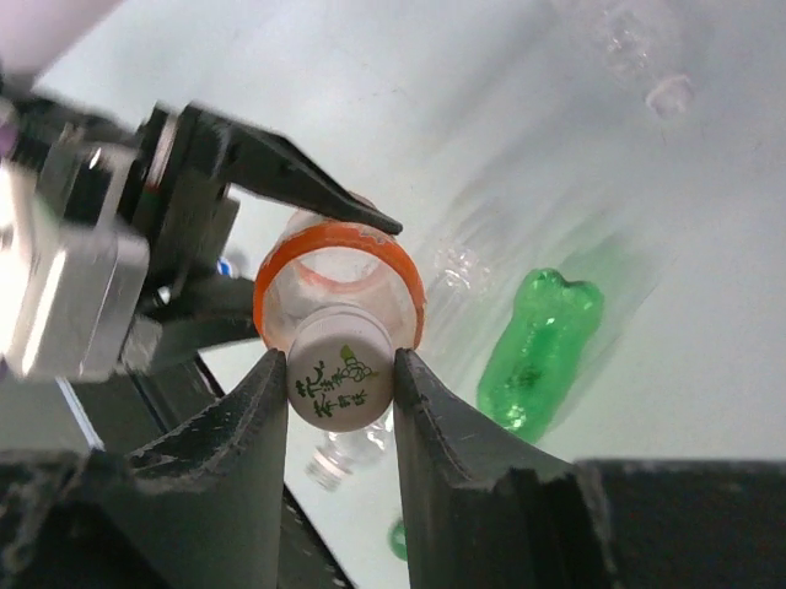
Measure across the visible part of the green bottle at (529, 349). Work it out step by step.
Physical size ≈ 5.5 cm
Endpoints: (501, 336), (576, 370)
Apparent size = √((576 - 501)² + (370 - 336)²) = 82 px
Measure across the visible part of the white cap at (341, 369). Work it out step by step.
Physical size ≈ 3.4 cm
Endpoints: (341, 304), (341, 431)
Apparent size = 431 - 304 = 127 px
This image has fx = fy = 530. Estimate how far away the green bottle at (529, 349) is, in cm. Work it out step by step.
Depth = focal length · physical size / apparent size = 530 · 5.5 / 82 = 35.5 cm
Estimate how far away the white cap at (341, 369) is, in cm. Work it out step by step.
Depth = focal length · physical size / apparent size = 530 · 3.4 / 127 = 14.2 cm
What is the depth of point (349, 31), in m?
0.540
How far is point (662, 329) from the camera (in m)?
0.394
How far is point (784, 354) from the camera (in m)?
0.369
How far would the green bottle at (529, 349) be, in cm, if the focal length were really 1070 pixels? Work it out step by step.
Depth = focal length · physical size / apparent size = 1070 · 5.5 / 82 = 71.8 cm
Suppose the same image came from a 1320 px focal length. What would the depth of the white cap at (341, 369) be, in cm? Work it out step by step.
Depth = focal length · physical size / apparent size = 1320 · 3.4 / 127 = 35.3 cm
